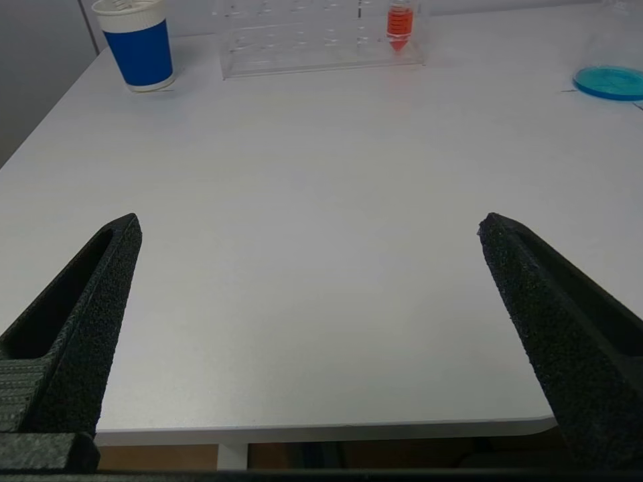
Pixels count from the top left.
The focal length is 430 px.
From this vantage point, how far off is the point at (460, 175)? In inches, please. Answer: About 14.1 inches from the camera.
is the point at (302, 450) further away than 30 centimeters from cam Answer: no
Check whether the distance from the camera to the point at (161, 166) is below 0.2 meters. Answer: no
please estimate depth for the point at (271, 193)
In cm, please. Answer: That's 34.7 centimeters.
